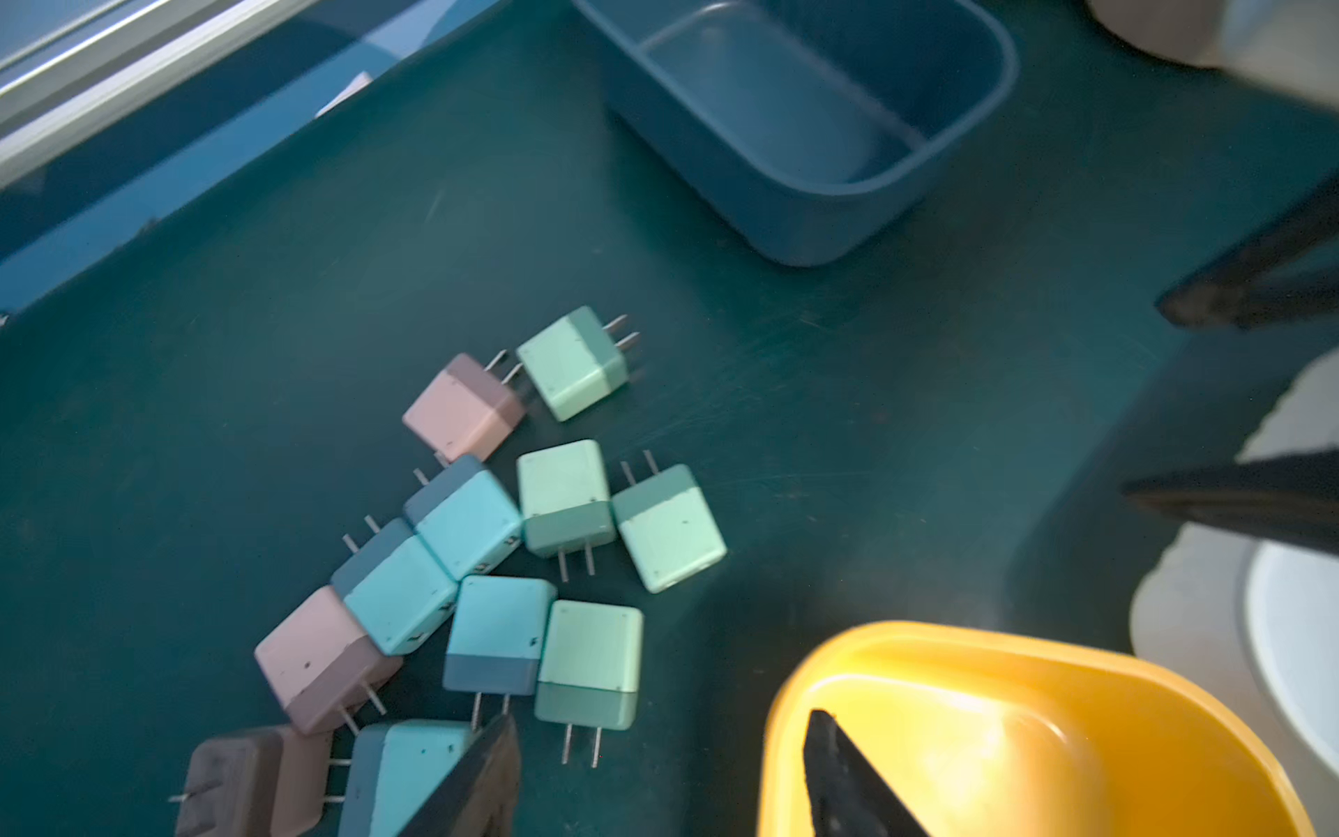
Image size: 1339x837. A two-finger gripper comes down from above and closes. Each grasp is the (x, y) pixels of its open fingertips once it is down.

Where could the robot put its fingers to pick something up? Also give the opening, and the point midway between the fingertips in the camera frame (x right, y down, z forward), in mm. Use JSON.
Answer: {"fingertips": [[533, 323], [629, 428]], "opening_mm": 81, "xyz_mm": [-45, -36, 252]}

